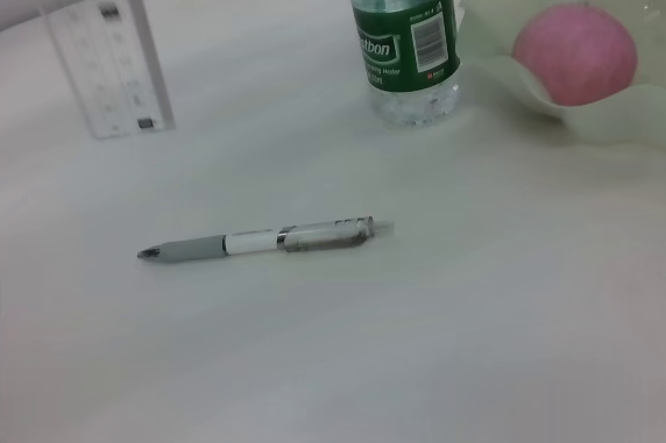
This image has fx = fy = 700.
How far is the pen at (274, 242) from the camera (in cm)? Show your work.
Physical span: about 14.9 cm
Edges: (141, 258), (392, 228)
Span in the image = sqrt((392 - 141)^2 + (258 - 228)^2) = 253 px
Distance from the camera = focal length * physical span / span in the image = 700 * 14.9 / 253 = 41.2 cm
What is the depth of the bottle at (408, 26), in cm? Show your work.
Physical span: about 5.7 cm
Edges: (357, 31), (455, 22)
Span in the image = sqrt((455 - 357)^2 + (31 - 22)^2) = 98 px
Distance from the camera = focal length * physical span / span in the image = 700 * 5.7 / 98 = 40.7 cm
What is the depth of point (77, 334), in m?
0.382
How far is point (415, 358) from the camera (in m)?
0.317
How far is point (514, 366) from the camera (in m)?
0.302
